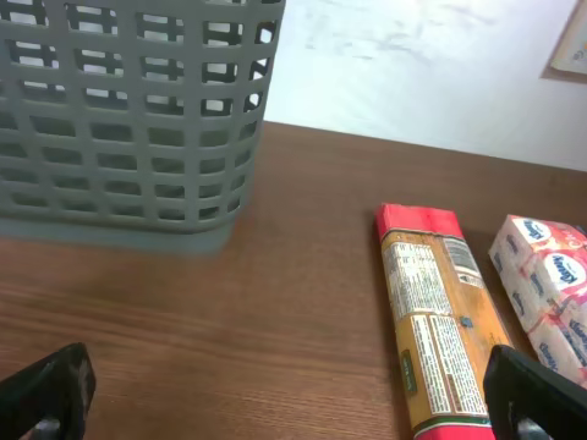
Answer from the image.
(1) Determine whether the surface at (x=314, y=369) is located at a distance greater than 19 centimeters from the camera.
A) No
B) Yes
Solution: B
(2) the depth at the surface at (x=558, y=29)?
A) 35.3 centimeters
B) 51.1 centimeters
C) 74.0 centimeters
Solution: B
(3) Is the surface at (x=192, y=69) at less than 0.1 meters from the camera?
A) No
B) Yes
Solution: A
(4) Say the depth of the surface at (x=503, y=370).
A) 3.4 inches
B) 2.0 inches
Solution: A
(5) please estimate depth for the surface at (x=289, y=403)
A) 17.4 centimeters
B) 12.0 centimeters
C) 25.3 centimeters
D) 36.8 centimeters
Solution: C
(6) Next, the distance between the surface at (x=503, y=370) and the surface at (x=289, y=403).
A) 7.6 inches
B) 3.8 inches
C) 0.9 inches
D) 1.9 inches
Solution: A
